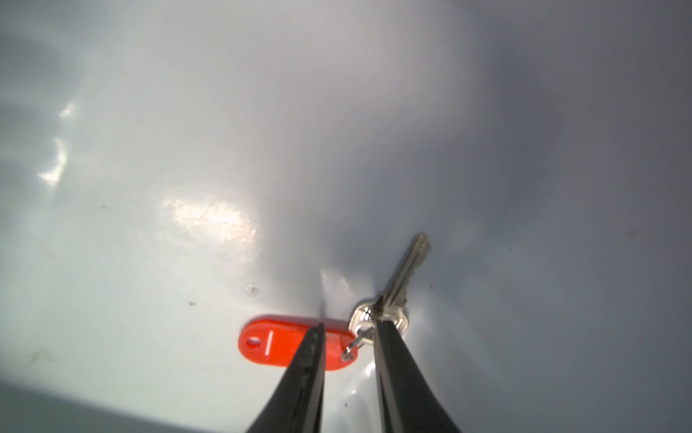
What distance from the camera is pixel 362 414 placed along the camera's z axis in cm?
11.0

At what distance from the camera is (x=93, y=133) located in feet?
0.209

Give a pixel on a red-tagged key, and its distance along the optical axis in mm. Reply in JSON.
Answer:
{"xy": [408, 270], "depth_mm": 96}

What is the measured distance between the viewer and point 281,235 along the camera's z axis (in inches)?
3.33

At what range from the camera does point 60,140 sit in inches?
2.49

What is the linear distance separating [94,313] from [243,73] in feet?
0.300

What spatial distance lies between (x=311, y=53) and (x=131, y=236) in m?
0.075

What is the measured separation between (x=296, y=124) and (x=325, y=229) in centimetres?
3.4

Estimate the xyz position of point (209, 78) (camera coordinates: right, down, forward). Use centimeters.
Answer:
(-3.5, -3.1, 6.3)

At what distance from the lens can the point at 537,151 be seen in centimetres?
8.4

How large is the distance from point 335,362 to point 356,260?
1.81 inches

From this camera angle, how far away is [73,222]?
7.1cm

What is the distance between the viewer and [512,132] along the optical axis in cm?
8.1

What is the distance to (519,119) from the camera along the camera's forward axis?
0.259ft

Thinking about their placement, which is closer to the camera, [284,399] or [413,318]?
[284,399]

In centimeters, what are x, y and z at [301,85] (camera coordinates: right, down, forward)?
(-1.2, -3.1, 6.7)
